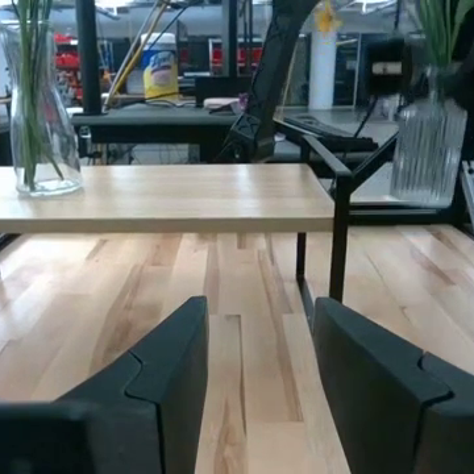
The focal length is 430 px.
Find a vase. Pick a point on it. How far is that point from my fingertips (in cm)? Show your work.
Where the fingertips would meet: at (263, 315), depth ≈ 11.0 cm
Vase: at (42, 138), depth ≈ 37.3 cm
Forward = object depth − fingertip depth = 37.3 − 11.0 = 26.3 cm
Right of the fingertips ≈ -16.9 cm
Down from the fingertips ≈ -10.9 cm
Straight-line distance = √(forward² + right² + down²) = √(26.3² + (-16.9)² + (-10.9)²) = 33.1 cm
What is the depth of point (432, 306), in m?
0.482
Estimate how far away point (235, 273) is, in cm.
57.1
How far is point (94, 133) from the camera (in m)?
1.100
